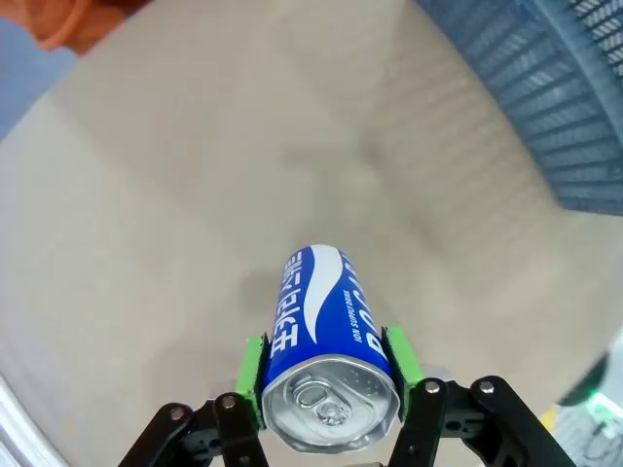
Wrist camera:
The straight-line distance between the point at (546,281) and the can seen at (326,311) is 27.7 centimeters.
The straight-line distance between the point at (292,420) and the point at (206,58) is 29.0 centimeters.
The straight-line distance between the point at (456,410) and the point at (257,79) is 28.0 centimeters.
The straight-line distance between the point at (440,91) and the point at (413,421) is 28.3 centimeters.
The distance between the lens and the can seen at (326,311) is 13.7 centimeters.
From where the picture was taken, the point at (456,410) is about 9.8 centimeters away.
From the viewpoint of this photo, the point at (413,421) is 9.0 centimeters away.
